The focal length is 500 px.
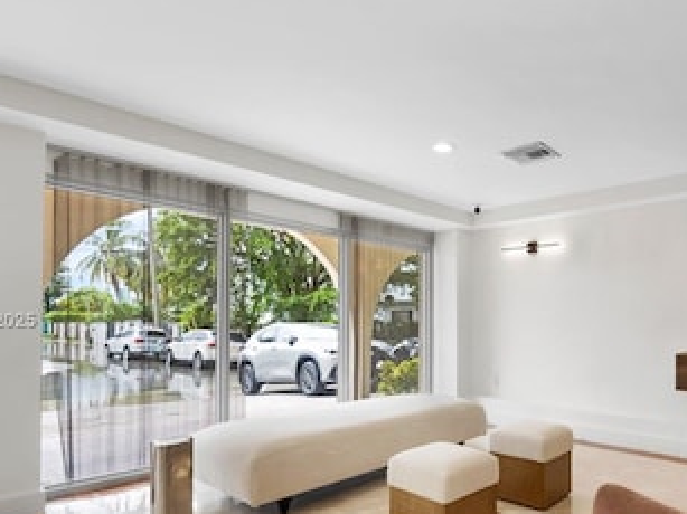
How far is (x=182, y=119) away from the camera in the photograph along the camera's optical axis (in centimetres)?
379

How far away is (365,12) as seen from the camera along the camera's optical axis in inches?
91.6

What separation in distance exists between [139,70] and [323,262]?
8.99 ft

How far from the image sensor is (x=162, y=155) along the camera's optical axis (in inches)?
157

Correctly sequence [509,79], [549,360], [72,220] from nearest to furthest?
[509,79] < [72,220] < [549,360]

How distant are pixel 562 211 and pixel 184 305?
361 centimetres

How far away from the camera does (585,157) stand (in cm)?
379

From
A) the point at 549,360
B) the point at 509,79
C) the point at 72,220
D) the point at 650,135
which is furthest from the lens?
the point at 549,360

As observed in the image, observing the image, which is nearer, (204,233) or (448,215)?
(204,233)

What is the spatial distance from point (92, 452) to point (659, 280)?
4749 millimetres

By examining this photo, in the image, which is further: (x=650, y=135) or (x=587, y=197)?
(x=587, y=197)

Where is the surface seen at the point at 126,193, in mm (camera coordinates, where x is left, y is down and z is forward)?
(1461, -408, 4260)

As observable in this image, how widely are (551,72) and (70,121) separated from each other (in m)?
2.77

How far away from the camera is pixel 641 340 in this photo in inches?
163

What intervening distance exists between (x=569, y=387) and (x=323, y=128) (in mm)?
3426

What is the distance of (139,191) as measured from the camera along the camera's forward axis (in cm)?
431

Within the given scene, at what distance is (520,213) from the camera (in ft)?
17.5

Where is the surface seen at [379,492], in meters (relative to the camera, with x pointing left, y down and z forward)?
(-0.27, 1.65, 3.35)

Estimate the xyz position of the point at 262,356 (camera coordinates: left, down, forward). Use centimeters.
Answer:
(68, 99, 504)

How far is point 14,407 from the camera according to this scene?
3408 millimetres

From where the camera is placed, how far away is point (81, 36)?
2.86 m

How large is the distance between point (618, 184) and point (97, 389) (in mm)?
4619

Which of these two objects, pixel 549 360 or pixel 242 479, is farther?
pixel 549 360
